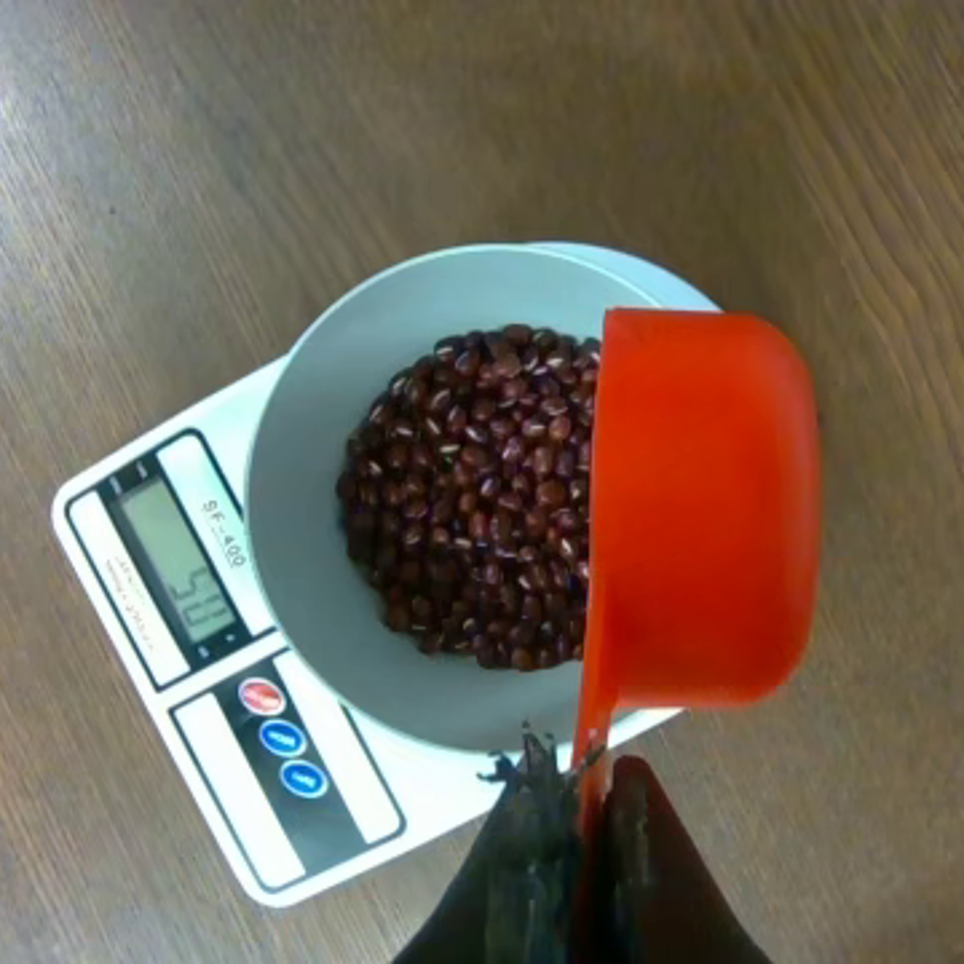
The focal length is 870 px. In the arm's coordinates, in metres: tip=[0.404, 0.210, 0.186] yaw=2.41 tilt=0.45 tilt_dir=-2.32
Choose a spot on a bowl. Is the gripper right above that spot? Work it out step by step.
Bowl: at (483, 285)
Where the gripper would land: (594, 618)
Gap right in the image ≈ -0.029 m
Gap up in the image ≈ 0.087 m
Image right, in the arm's axes = (cos(yaw), sin(yaw)) = (cos(2.41), sin(2.41)) = (-0.744, 0.668)
Image up, in the arm's axes = (-sin(yaw), cos(yaw)) = (-0.668, -0.744)
Move = gap right × image right + gap up × image up = -0.029 × (-0.744, 0.668) + 0.087 × (-0.668, -0.744) = (-0.037, -0.084) m
New position = tip + move = (0.404, 0.210) + (-0.037, -0.084) = (0.367, 0.126) m
Length of the move = √((-0.037)² + (-0.084)²) = 0.092 m
Lined up (within 0.02 m)? 0.092 ≥ 0.02, so no
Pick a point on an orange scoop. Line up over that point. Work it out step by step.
Orange scoop: at (702, 552)
Where the gripper would land: (594, 618)
Gap right in the image ≈ 0.011 m
Gap up in the image ≈ 0.026 m
Image right, in the arm's axes = (cos(yaw), sin(yaw)) = (cos(2.41), sin(2.41)) = (-0.744, 0.668)
Image up, in the arm's axes = (-sin(yaw), cos(yaw)) = (-0.668, -0.744)
Move = gap right × image right + gap up × image up = 0.011 × (-0.744, 0.668) + 0.026 × (-0.668, -0.744) = (-0.026, -0.012) m
New position = tip + move = (0.404, 0.210) + (-0.026, -0.012) = (0.378, 0.198) m
Length of the move = √((-0.026)² + (-0.012)²) = 0.029 m
Lined up already (within 0.02 m)? 0.029 ≥ 0.02, so no
